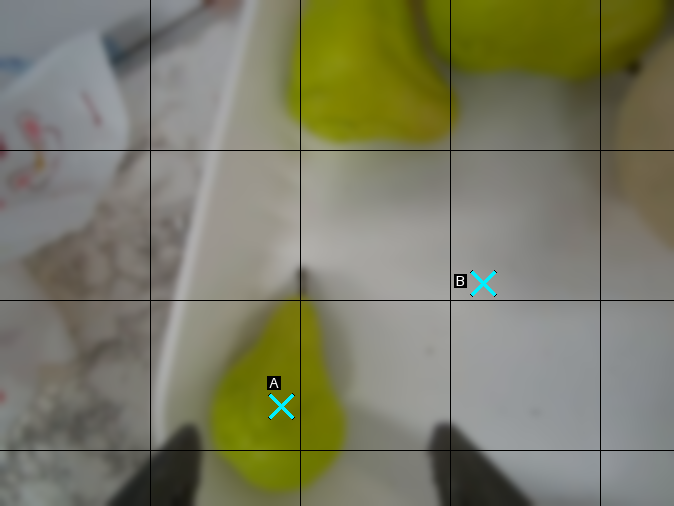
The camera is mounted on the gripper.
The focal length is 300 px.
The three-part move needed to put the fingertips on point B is 9 cm to the right, 1 cm up and 8 cm forward.
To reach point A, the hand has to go left.
